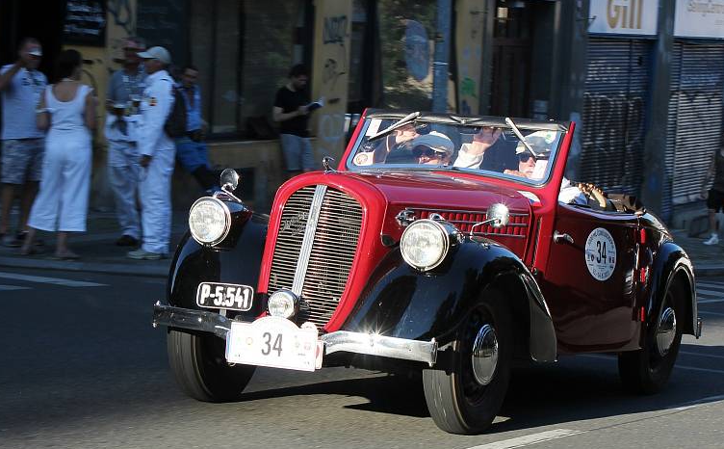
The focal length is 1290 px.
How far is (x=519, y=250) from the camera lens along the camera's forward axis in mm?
6947

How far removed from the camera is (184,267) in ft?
21.7

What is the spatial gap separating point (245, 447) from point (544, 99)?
17.4 m

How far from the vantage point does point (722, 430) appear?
6.99 metres

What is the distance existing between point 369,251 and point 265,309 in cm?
59

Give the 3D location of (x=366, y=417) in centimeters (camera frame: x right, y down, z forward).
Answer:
(2, 100, 671)

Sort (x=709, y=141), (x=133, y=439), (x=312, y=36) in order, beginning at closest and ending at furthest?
(x=133, y=439)
(x=312, y=36)
(x=709, y=141)

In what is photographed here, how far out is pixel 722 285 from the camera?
1635cm

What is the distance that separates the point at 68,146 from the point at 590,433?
6553 mm

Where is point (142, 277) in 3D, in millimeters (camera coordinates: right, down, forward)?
(-1997, 478, 11795)

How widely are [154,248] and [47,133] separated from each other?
147 centimetres

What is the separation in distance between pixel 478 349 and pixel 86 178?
6478 millimetres

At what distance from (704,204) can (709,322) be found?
15790 millimetres

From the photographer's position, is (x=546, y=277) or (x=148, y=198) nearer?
(x=546, y=277)

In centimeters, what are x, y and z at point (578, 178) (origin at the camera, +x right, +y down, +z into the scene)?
(373, -79, 2235)

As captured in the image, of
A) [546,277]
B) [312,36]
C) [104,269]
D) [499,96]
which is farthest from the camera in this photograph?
[499,96]

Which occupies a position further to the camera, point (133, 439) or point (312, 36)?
point (312, 36)

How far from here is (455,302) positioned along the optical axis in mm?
6013

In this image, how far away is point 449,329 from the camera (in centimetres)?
596

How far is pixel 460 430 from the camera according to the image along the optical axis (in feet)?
20.5

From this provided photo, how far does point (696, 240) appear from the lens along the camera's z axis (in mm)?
22291

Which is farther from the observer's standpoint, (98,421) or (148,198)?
(148,198)

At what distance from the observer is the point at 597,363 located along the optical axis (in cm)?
928
